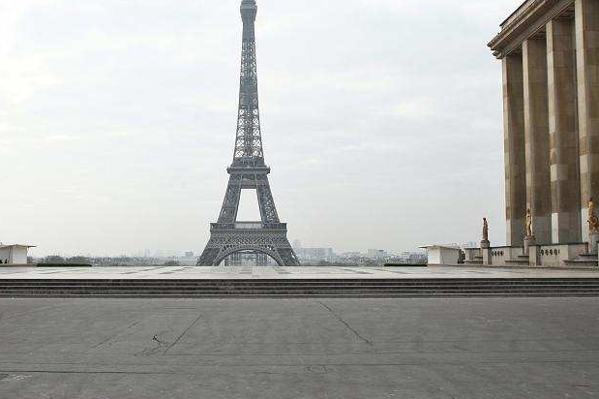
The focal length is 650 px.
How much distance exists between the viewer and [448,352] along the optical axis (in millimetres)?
8838

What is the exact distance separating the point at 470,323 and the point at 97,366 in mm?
7071

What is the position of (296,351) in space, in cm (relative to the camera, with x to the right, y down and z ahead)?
(-5, 209, 892)

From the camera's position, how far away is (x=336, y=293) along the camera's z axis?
18752 mm

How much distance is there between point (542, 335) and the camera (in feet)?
34.8

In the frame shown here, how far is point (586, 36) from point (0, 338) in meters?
35.7

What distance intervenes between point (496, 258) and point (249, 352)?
35.3 m

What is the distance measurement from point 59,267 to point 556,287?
2790 cm

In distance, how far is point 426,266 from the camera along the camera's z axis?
42.2 metres

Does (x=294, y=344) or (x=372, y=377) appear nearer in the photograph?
(x=372, y=377)

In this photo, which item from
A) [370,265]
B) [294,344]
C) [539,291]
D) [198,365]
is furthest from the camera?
[370,265]

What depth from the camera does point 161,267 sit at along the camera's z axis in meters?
38.5

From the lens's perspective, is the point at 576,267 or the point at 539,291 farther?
the point at 576,267

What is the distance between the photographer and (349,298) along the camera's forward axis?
1749 centimetres

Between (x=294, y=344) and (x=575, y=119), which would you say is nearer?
(x=294, y=344)

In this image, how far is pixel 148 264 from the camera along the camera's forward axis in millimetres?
47303

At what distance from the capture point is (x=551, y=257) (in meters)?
35.1

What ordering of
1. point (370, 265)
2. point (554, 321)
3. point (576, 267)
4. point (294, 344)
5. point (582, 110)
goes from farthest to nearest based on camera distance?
point (370, 265), point (582, 110), point (576, 267), point (554, 321), point (294, 344)

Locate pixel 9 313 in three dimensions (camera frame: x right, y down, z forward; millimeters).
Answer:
(-6123, 2399, 13249)

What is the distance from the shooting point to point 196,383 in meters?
6.68

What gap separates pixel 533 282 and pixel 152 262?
41.3 m

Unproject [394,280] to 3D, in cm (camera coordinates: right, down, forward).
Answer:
(286, 248, 2013)

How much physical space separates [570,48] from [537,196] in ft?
30.2
